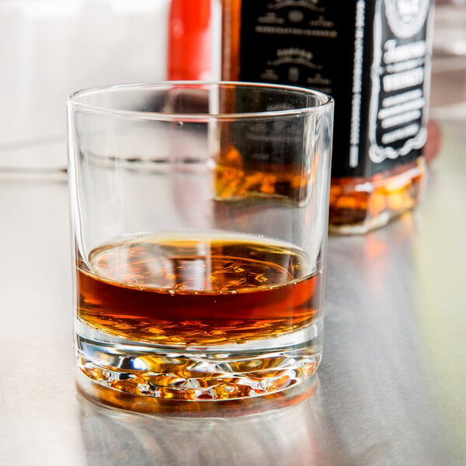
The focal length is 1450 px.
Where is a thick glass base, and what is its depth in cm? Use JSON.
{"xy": [201, 366], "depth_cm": 44.8}
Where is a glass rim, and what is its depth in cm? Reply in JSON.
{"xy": [196, 116], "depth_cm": 43.5}
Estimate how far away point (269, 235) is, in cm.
49.3
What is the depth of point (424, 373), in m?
0.490
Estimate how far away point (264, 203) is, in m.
0.496
